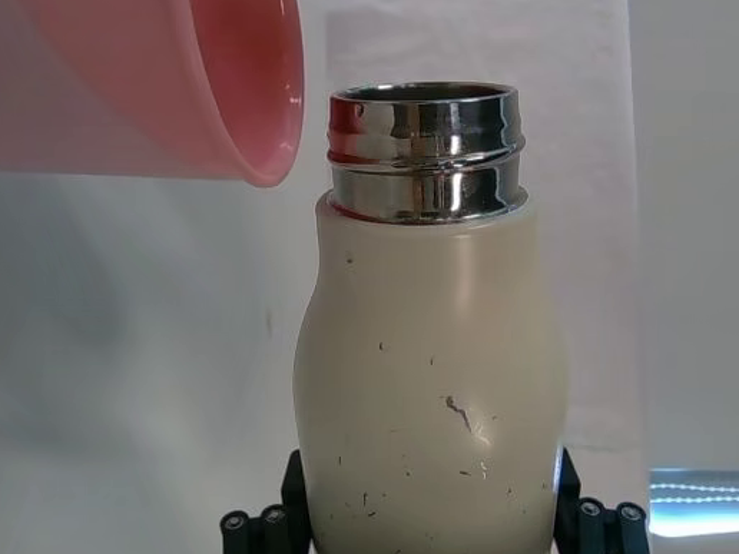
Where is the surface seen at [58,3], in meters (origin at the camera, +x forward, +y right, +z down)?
(0.095, -0.050, -0.044)

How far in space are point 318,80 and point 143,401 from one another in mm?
367

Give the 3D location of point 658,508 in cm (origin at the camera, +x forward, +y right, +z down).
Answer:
(72.9, 39.0, 31.4)

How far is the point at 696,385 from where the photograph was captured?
0.701 meters

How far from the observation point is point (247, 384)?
0.324m

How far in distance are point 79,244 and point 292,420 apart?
25.4 centimetres

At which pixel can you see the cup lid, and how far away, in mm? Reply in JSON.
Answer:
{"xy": [161, 46], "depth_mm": 92}

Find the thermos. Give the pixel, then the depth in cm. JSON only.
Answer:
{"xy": [431, 418], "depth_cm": 12.2}

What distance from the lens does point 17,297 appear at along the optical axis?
0.530ft

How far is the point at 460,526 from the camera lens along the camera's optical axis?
131 mm

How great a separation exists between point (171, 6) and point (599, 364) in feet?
1.756

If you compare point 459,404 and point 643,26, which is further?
point 643,26

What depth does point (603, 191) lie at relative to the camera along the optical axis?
0.555 m

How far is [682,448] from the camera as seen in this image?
720mm

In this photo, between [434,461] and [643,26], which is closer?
[434,461]

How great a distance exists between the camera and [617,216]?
1.813 feet

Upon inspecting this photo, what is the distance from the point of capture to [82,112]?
106 millimetres

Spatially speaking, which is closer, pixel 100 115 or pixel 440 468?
pixel 100 115

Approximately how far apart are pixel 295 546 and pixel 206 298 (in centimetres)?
15.5
